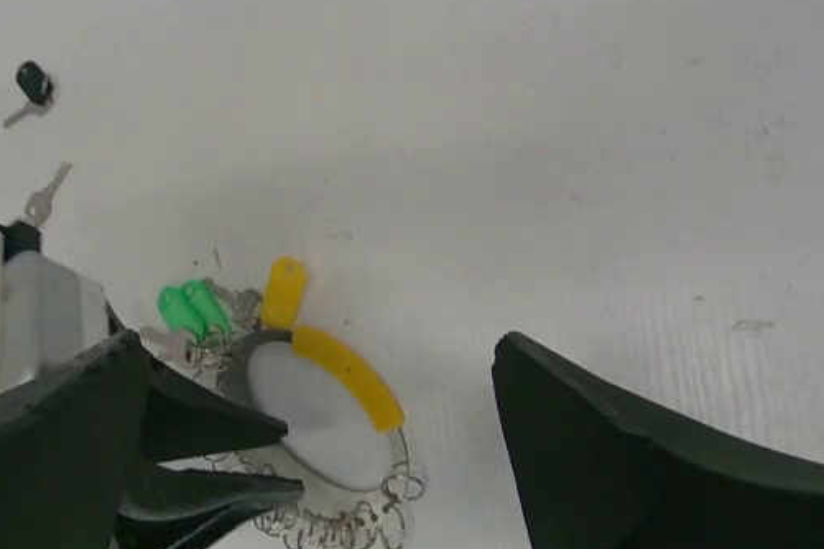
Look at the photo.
### In a photo editor, should I drag the bare silver key at pixel x=40, y=201 right or left to bring it horizontally closer to the yellow tag at pixel x=288, y=278?
Right

### If this photo were rotated a quarter turn counterclockwise, would the yellow tag at pixel x=288, y=278 end up above or below the bare silver key at pixel x=40, y=201?
Above

